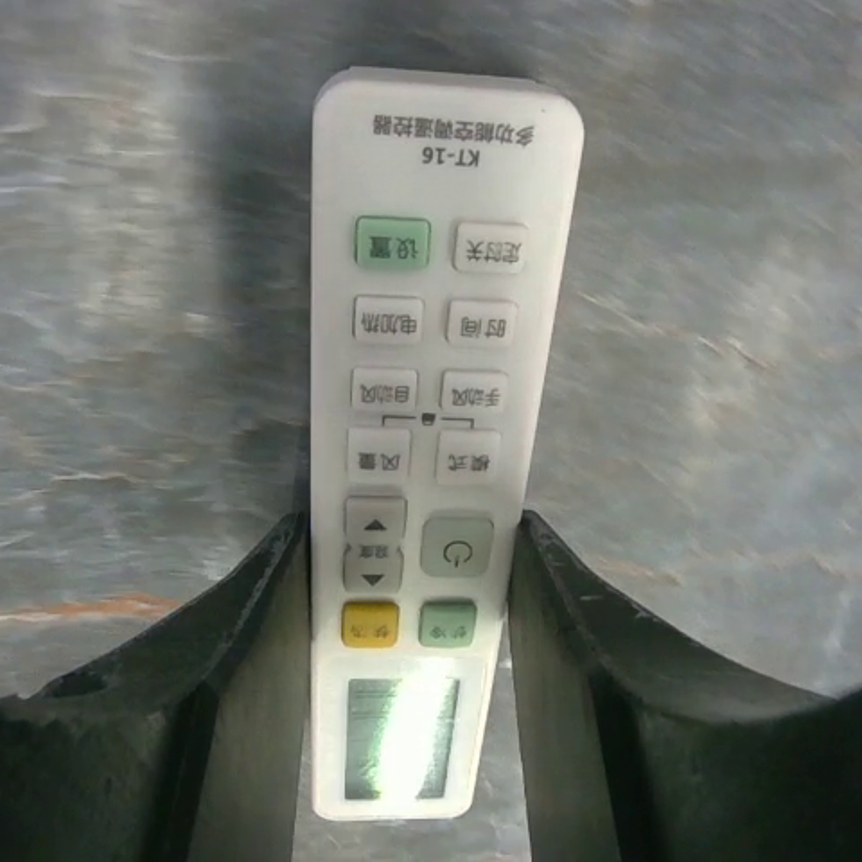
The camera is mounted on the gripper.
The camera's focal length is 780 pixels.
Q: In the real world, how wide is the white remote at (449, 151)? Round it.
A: About 3 cm.
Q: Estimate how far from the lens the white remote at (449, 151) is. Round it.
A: It's roughly 10 cm from the lens.
